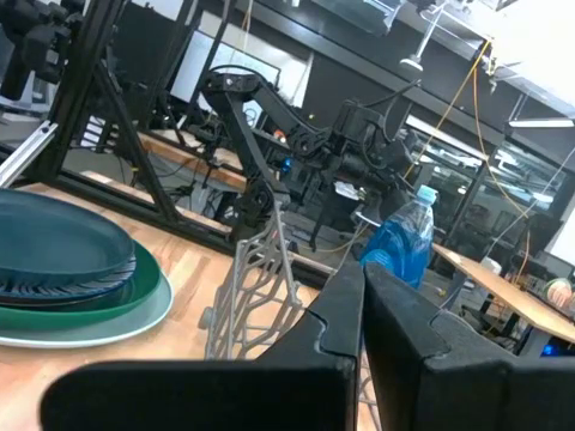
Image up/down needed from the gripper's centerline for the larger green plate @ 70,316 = Down
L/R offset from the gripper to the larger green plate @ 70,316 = Left: 0.24 meters
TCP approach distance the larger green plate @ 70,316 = 0.18 meters
